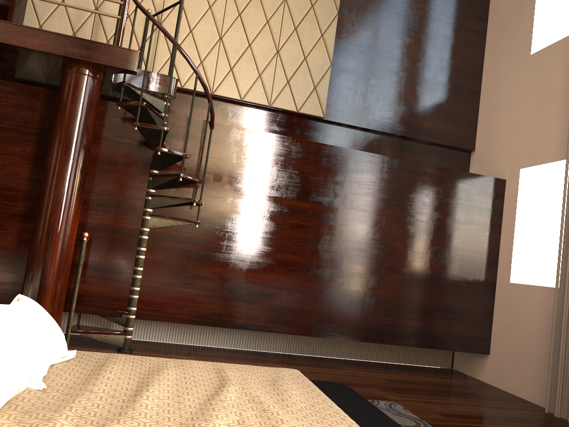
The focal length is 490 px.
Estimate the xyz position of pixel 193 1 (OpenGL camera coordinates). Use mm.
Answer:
(-916, 2138, -4971)

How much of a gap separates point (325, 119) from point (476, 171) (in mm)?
1858

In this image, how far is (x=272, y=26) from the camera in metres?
5.16

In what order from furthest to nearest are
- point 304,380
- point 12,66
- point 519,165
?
point 519,165 > point 12,66 > point 304,380

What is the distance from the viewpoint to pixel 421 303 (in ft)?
15.7

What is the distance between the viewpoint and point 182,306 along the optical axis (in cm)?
423

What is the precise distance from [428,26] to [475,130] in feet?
4.31

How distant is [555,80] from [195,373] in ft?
14.1

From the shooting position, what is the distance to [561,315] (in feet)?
13.4

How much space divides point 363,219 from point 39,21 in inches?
141

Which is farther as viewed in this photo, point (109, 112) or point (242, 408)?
point (109, 112)

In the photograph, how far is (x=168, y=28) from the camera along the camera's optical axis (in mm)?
4895

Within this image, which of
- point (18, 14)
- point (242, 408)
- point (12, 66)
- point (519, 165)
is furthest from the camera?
point (519, 165)

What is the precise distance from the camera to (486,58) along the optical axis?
576 cm

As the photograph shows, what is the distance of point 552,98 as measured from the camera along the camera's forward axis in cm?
463

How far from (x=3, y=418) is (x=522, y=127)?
5024 millimetres

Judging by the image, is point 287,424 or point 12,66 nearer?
point 287,424

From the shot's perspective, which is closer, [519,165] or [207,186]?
[207,186]

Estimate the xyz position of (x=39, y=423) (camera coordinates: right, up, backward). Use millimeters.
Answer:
(-675, -579, -1359)

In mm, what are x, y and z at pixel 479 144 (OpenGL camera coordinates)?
(2228, 785, -5638)

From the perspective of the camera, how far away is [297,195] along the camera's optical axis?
14.9ft

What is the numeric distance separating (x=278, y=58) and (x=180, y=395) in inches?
160

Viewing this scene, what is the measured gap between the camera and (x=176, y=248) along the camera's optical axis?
13.9 feet
